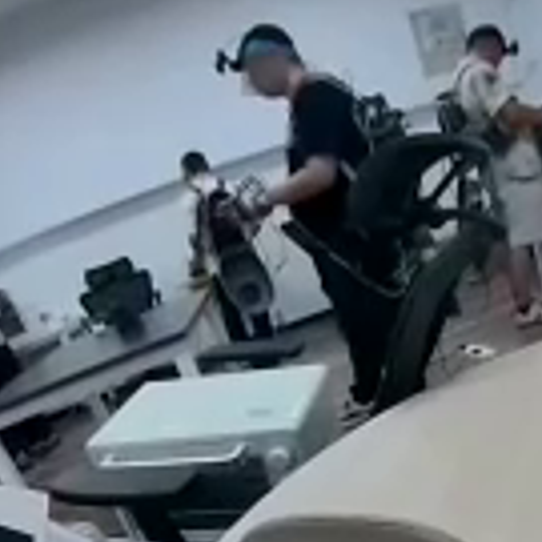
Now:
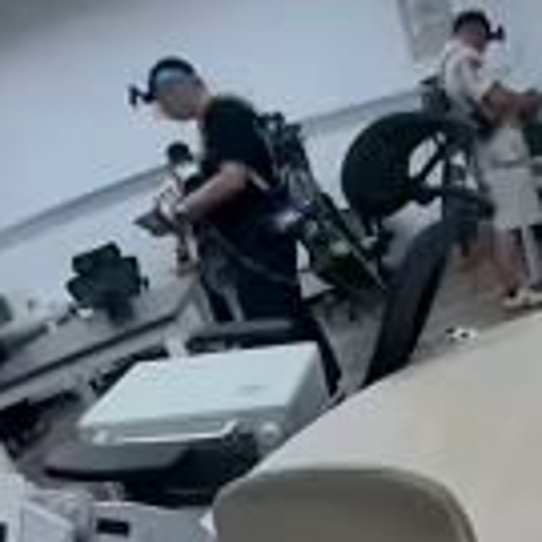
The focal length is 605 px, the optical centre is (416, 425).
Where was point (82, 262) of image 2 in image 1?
[94, 277]
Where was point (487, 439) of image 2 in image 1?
[501, 474]
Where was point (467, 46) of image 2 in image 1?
[482, 61]
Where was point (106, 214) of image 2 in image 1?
[120, 228]
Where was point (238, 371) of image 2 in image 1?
[248, 393]
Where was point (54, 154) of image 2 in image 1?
[68, 168]
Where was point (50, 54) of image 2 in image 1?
[64, 68]
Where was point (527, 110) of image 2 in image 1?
out of view
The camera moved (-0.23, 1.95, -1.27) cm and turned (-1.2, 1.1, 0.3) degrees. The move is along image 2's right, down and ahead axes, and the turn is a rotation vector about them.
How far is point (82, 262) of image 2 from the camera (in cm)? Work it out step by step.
Match in image 1: (94, 277)
Lens distortion: too large to triangulate
Estimated depth: about 348.0 cm
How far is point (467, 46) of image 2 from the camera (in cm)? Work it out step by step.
Match in image 1: (482, 61)
Lens distortion: too large to triangulate
Estimated depth: about 275.3 cm
